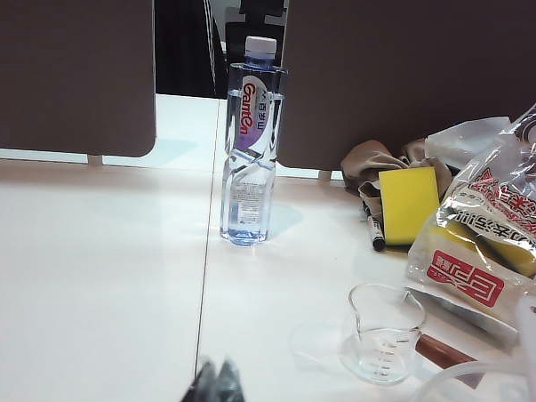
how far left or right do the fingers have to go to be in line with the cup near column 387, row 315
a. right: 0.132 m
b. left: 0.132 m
a.
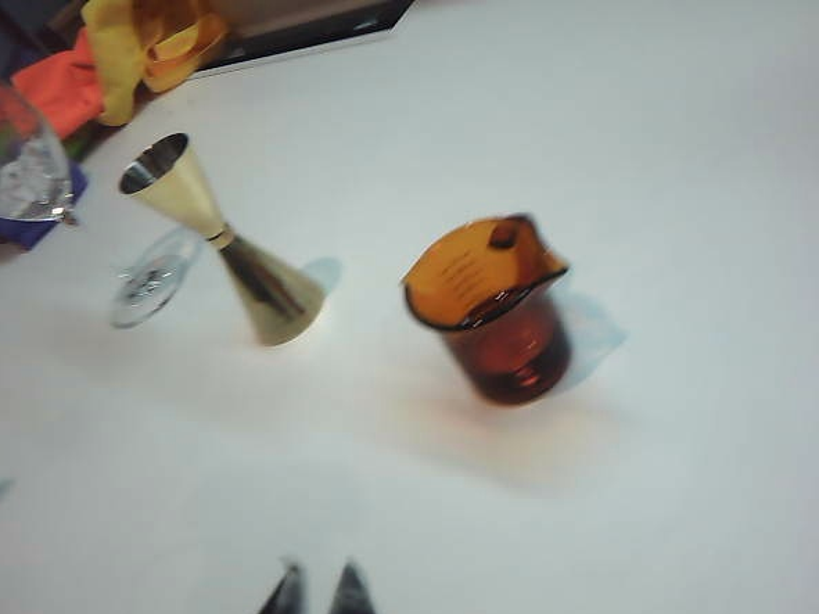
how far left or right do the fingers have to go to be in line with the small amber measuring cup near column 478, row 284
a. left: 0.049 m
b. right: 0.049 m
b.
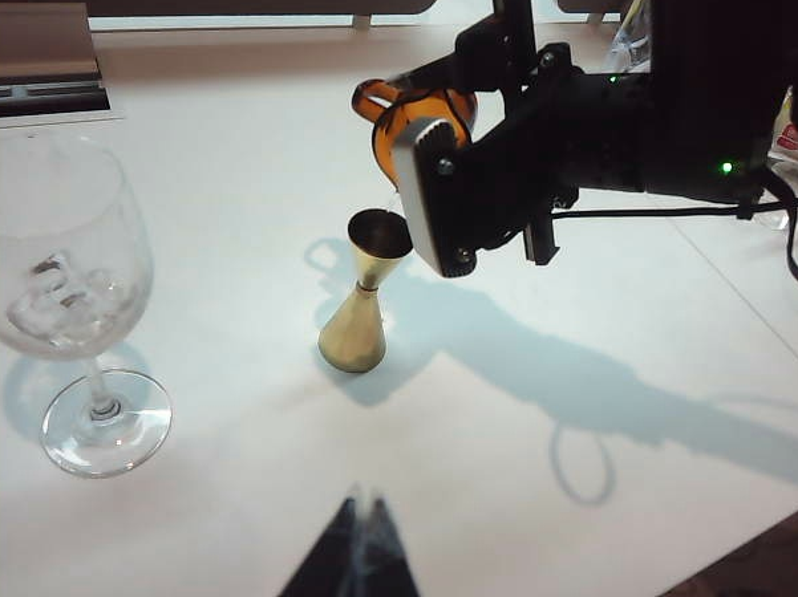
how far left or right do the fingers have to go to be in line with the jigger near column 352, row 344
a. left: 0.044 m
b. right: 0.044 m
a.
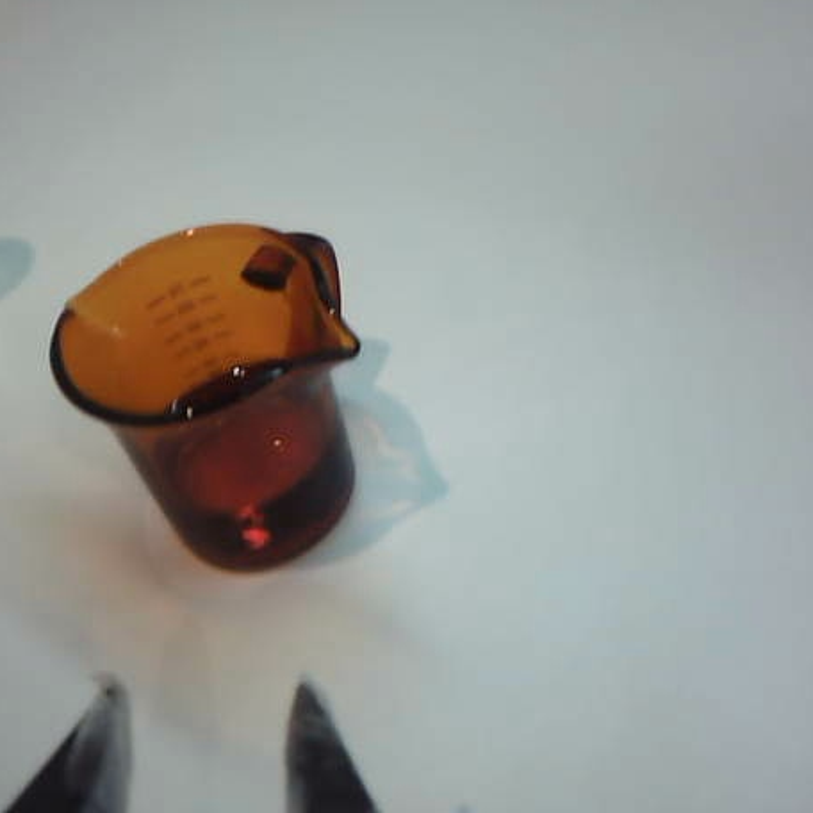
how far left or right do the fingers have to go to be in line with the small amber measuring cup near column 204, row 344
left: 0.015 m
